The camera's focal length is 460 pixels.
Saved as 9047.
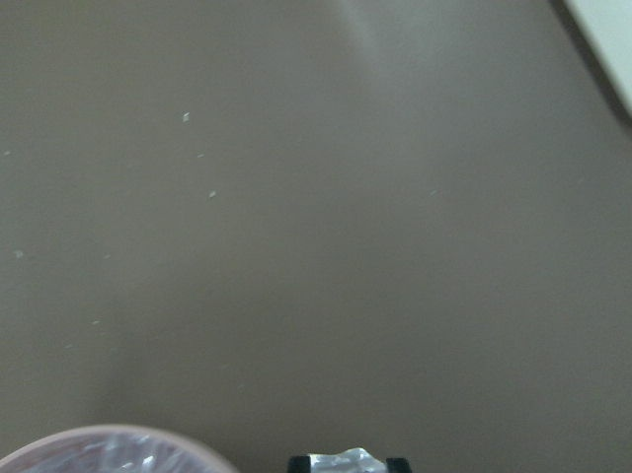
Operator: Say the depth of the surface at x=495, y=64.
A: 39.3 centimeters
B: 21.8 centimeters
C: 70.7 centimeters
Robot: A: 39.3 centimeters
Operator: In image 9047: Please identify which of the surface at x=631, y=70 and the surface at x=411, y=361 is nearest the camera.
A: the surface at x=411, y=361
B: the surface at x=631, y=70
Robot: A: the surface at x=411, y=361
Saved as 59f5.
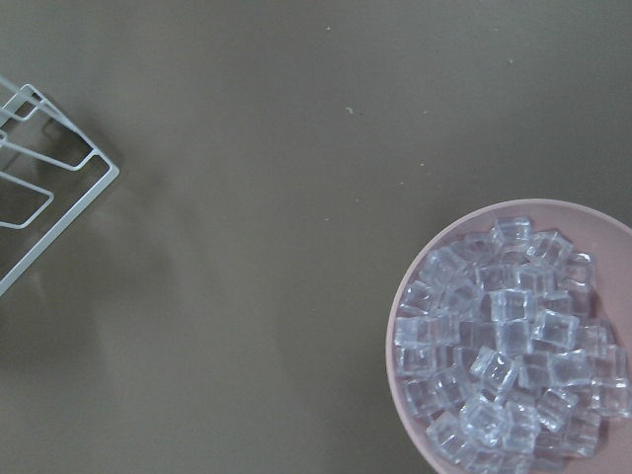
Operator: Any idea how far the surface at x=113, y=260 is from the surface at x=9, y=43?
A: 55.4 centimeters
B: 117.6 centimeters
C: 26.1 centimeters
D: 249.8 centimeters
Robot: C: 26.1 centimeters
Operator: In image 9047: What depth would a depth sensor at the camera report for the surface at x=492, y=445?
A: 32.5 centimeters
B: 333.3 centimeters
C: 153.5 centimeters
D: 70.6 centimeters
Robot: A: 32.5 centimeters
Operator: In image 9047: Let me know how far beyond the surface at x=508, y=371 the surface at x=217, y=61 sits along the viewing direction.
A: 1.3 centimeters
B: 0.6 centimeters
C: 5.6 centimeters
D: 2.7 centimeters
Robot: C: 5.6 centimeters
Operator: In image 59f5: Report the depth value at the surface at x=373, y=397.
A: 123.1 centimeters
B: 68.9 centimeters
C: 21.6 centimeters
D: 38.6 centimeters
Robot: D: 38.6 centimeters
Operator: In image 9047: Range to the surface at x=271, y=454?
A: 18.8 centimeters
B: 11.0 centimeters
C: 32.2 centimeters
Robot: C: 32.2 centimeters
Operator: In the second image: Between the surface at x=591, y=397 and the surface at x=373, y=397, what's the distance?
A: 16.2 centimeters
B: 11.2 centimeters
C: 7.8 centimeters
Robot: A: 16.2 centimeters
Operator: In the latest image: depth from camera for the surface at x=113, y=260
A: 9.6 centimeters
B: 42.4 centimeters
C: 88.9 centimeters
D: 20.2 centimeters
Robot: B: 42.4 centimeters
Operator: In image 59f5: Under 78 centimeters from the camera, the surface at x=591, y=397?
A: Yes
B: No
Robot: A: Yes
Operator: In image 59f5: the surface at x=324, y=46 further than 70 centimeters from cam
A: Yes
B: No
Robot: B: No
